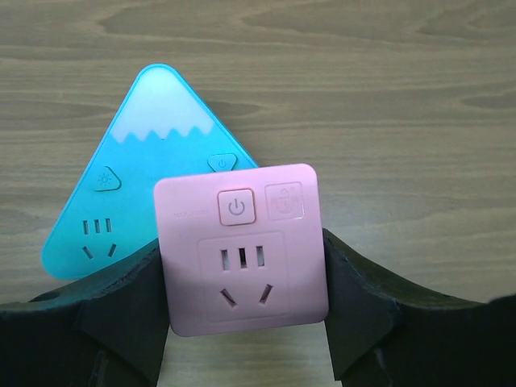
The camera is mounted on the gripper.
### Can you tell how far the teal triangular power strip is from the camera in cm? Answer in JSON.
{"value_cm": 17}

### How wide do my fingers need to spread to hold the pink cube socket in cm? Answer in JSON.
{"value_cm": 6}

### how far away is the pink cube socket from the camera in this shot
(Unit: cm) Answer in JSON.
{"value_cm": 11}

